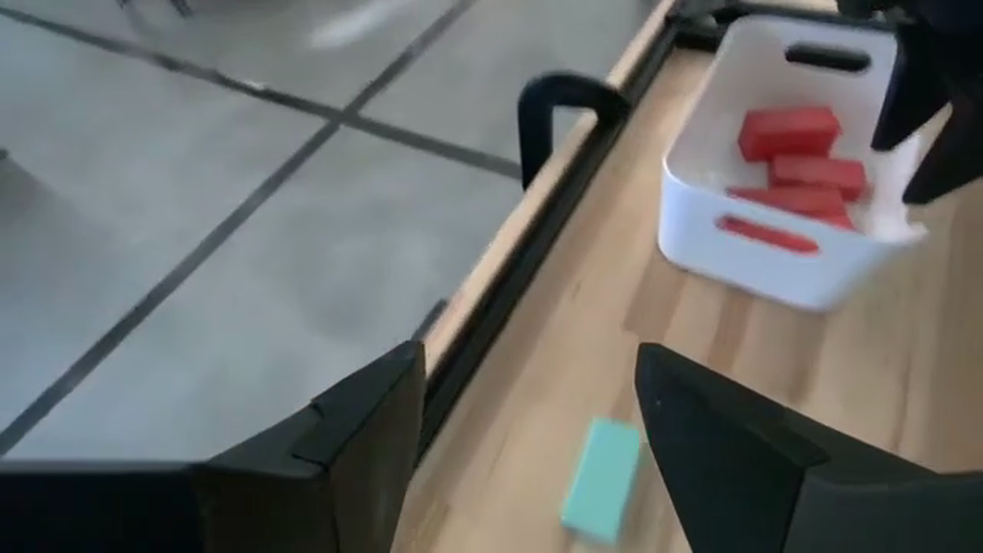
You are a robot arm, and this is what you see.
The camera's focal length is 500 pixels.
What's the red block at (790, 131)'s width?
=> Close to 3.4 cm.
